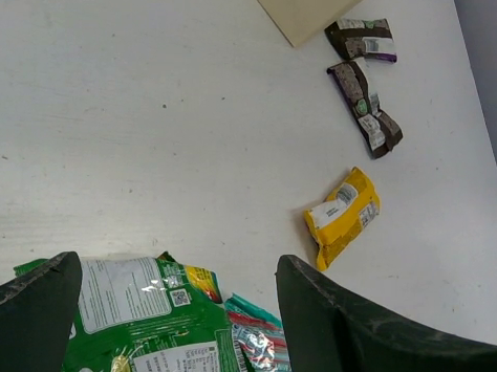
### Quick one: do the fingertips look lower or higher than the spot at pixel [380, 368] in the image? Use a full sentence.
The fingertips are higher in the image.

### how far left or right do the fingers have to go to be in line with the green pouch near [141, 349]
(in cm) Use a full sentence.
Taken left-right from the claw, the green pouch near [141, 349] is located 2.5 cm left.

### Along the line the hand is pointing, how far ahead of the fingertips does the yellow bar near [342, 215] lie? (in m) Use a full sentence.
For the fingertips to be even with the yellow bar near [342, 215], the arm must advance 0.186 m.

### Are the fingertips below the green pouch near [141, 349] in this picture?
No.

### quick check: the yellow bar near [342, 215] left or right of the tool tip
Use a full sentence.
Relative to the gripper, the yellow bar near [342, 215] is on the right.

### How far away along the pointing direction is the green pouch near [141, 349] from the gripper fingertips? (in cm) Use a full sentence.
The along-axis distance from the fingertips to the green pouch near [141, 349] works out to 1.4 cm.

